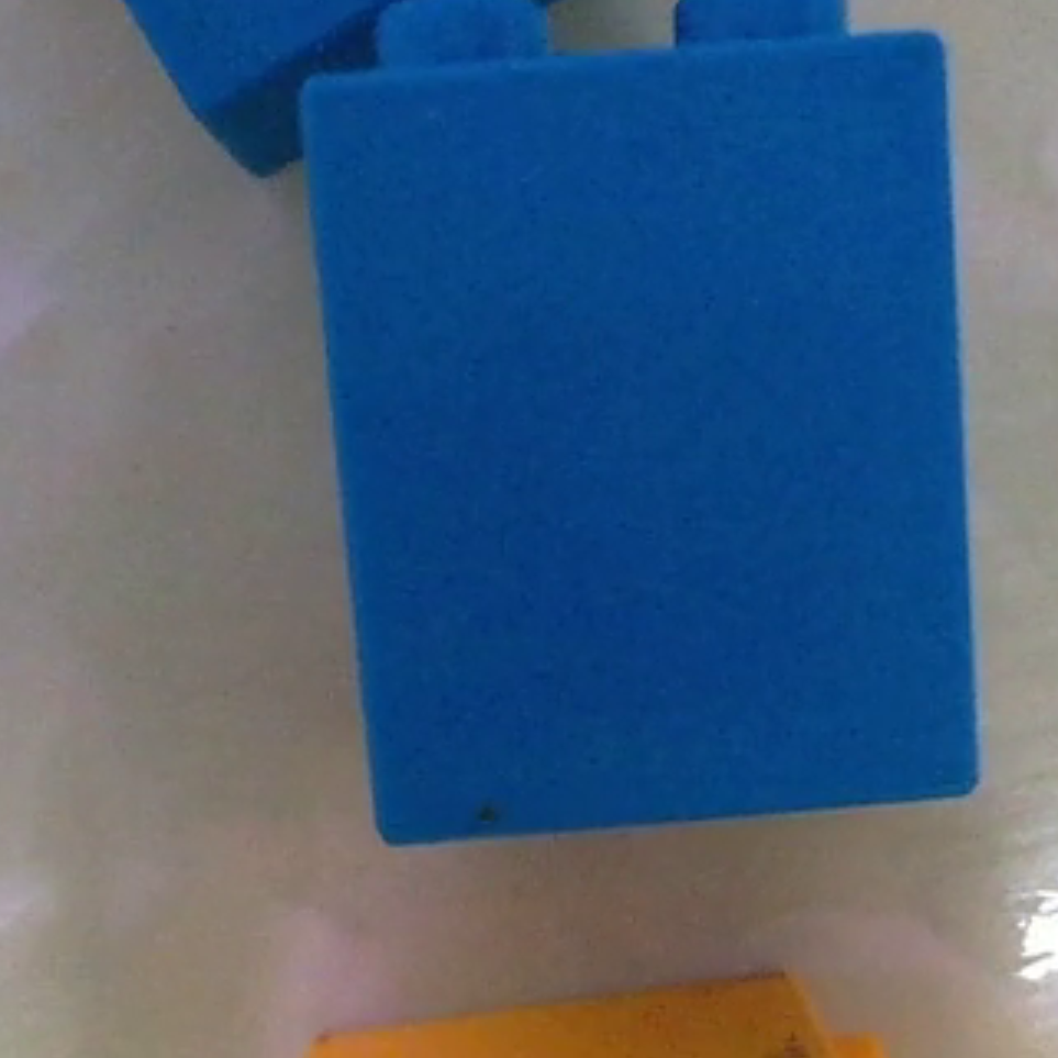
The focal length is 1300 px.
Measured side to side, is the blue lego near (641, 291) larger than 0.06 metres? Answer yes or no. -> no
How far away does the blue lego near (641, 291) sit from the point where this was shot? I need it in metres. Digits only. -> 0.064
